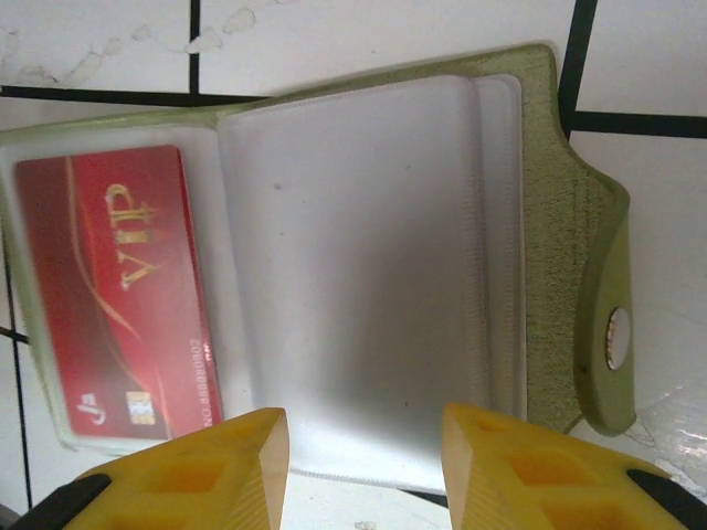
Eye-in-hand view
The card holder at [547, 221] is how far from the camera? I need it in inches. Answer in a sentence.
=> The camera sees the card holder at [547, 221] at a depth of 3.6 inches.
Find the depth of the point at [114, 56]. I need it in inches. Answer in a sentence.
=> The z-distance from the camera to the point at [114, 56] is 5.4 inches.
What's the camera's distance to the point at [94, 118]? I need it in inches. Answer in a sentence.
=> The distance from the camera to the point at [94, 118] is 5.6 inches.
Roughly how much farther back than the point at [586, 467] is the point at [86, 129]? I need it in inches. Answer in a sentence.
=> The front-to-back separation from the point at [586, 467] back to the point at [86, 129] is 2.3 inches.
